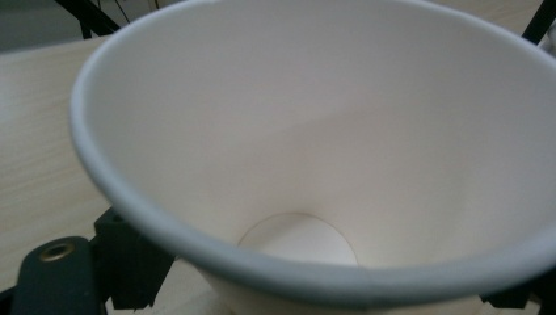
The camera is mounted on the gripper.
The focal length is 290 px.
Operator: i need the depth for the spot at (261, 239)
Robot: approx. 13.5 cm
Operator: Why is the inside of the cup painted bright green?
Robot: The inside of the cup isn't green; it is a plain whitish colour.
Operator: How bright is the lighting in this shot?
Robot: Fairly dim and soft
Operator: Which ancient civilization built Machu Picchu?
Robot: The Inca
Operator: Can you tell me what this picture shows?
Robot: It is a close view into an empty white cup above a light wood-look surface, with dark gripper parts near the edges.
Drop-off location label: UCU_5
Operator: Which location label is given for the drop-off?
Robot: UCU_5
